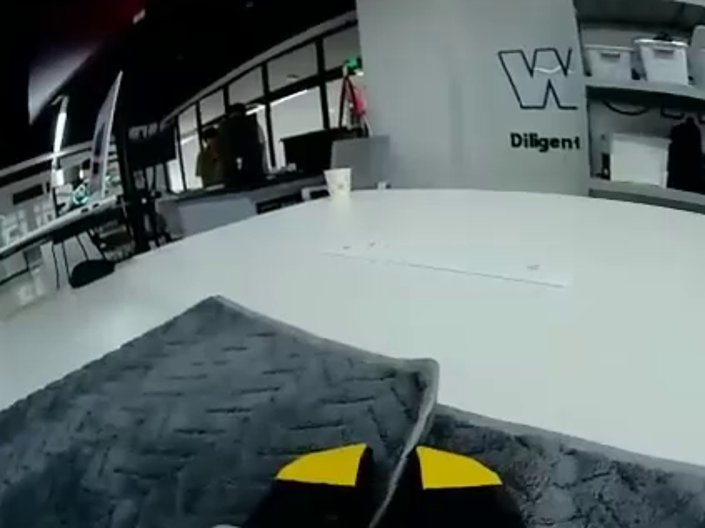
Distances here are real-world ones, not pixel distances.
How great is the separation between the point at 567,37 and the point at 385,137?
157.8 centimetres

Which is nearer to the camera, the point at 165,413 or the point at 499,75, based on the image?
the point at 165,413

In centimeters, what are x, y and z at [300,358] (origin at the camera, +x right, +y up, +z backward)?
(-3.0, -5.4, -19.5)

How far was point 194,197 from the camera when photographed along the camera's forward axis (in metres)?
2.922

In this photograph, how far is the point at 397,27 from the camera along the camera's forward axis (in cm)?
233.6

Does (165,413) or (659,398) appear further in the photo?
(165,413)

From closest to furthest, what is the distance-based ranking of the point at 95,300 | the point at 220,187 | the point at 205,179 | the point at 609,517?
the point at 609,517, the point at 95,300, the point at 220,187, the point at 205,179

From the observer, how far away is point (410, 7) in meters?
2.218

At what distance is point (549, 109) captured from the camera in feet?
6.660

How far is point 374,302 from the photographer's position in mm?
283

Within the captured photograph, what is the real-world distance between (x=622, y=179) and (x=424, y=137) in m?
1.485

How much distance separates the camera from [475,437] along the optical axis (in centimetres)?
12.5

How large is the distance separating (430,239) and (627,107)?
2.332 metres

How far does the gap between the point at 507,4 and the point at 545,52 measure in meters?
0.493

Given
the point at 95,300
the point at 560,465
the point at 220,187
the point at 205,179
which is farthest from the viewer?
the point at 205,179

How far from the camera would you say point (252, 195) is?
7.498ft

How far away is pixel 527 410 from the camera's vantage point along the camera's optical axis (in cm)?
13.8

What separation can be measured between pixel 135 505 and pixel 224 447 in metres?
0.051

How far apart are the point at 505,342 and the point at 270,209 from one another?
7.589 feet

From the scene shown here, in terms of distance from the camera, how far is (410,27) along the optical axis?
90.08 inches

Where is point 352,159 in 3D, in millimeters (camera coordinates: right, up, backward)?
(-6, 765, -2490)

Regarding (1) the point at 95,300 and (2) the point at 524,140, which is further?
(2) the point at 524,140

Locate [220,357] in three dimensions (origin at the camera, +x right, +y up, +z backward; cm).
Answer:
(-8.5, -5.8, -20.9)
